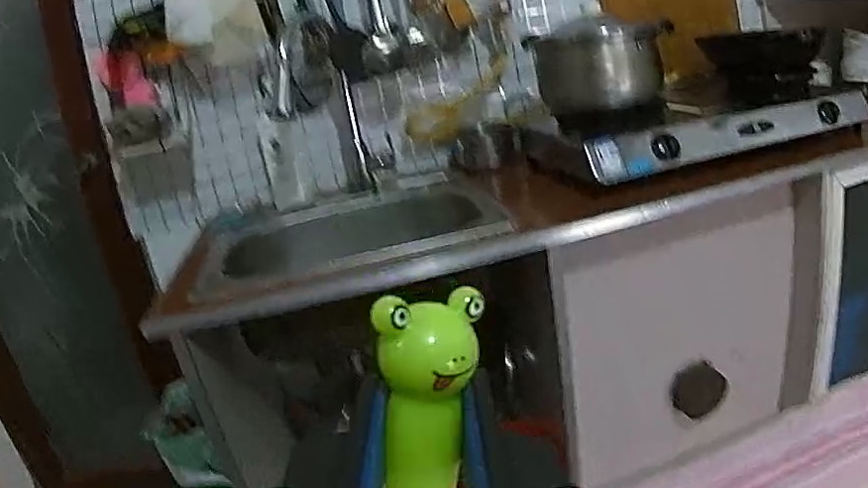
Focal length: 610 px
[request] How far is the green frog-head handle at <425, 341> from the pot at <596, 63>?
[reply] 102.1 cm
[request] Jaw opening for the green frog-head handle at <425, 341>?
[reply] 1.8 cm
